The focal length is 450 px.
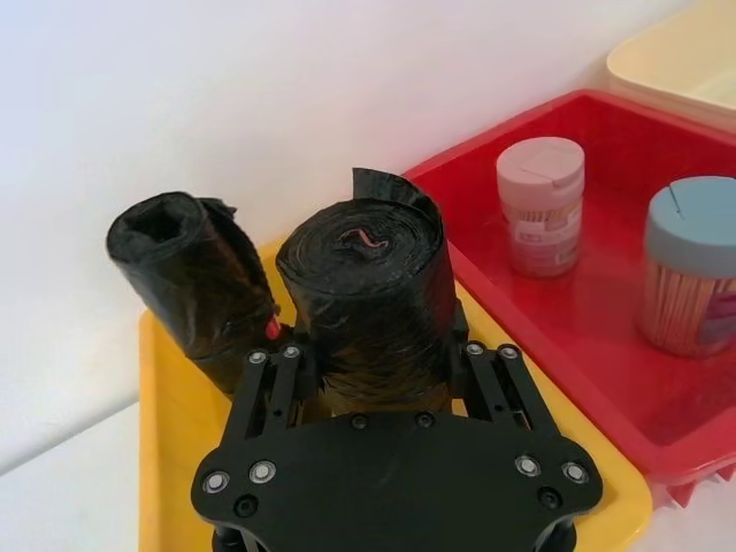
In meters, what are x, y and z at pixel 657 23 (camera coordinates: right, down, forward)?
(0.237, -0.206, 0.365)

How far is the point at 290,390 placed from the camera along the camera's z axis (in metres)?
0.142

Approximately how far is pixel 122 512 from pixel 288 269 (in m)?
0.232

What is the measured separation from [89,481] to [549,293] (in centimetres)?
32.5

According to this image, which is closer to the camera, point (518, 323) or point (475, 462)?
point (475, 462)

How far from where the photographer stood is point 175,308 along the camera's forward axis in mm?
175

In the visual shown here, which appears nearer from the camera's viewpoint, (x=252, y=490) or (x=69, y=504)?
(x=252, y=490)

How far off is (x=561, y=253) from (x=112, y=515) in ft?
1.057

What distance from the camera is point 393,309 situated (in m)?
0.135

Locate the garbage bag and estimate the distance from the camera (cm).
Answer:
(368, 289), 13.1 cm

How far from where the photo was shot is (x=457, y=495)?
97 millimetres

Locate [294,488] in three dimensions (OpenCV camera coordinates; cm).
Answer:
(-1.6, 4.7, 10.1)

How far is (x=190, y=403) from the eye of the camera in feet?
0.867

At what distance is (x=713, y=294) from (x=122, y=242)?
25.3cm

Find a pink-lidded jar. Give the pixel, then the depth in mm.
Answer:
[539, 207], 262 mm

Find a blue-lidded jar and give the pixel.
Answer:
(690,282)

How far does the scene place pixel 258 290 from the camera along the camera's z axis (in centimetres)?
19.8

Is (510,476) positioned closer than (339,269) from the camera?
Yes

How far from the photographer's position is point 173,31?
0.231 metres

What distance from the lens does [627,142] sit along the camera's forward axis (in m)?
0.310
